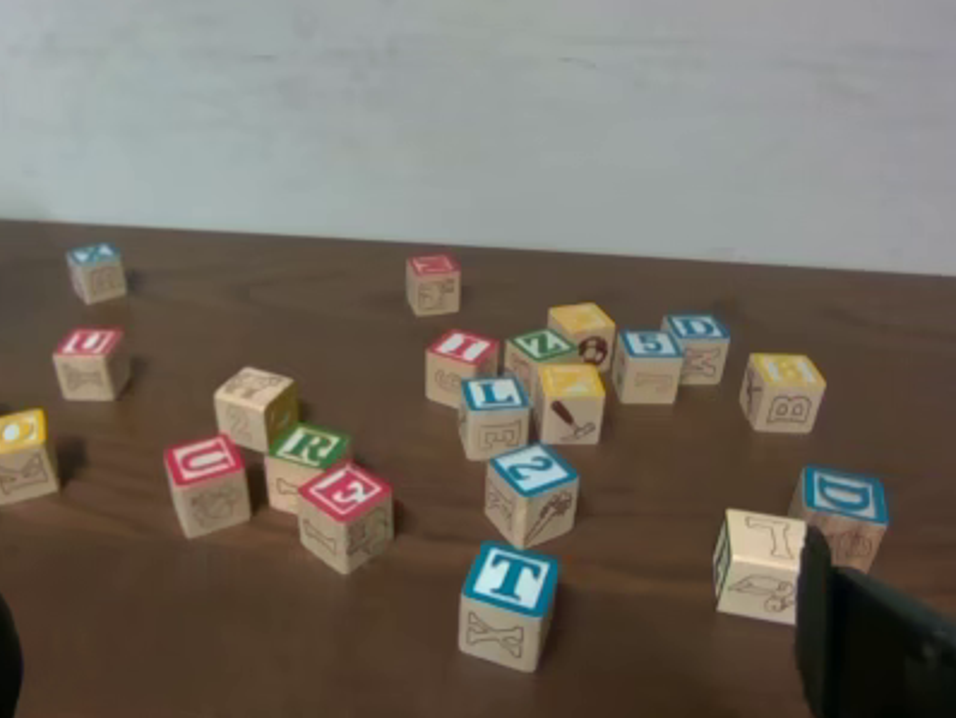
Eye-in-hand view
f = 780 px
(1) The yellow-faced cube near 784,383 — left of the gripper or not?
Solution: no
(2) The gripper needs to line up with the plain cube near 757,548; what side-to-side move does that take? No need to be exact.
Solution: right: 14 cm
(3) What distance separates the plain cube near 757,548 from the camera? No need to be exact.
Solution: about 30 cm
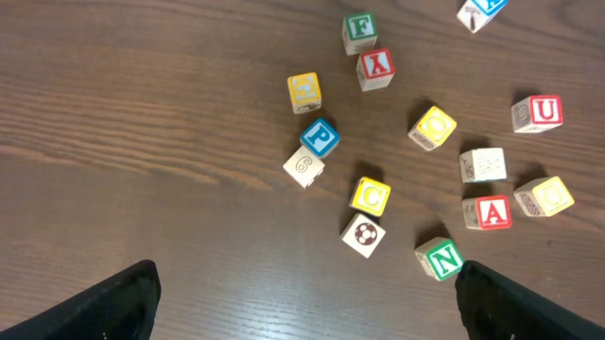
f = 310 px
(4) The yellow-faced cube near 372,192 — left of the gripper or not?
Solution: no
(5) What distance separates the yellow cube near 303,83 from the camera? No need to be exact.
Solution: about 31 cm
